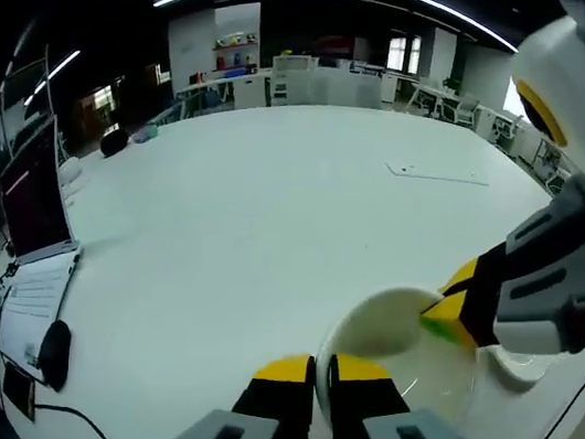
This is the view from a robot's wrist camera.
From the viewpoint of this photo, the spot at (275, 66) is 2.39 meters away.
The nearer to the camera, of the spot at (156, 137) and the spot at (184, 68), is the spot at (156, 137).
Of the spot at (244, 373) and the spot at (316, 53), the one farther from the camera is the spot at (316, 53).
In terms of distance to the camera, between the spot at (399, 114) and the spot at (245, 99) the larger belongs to the spot at (245, 99).
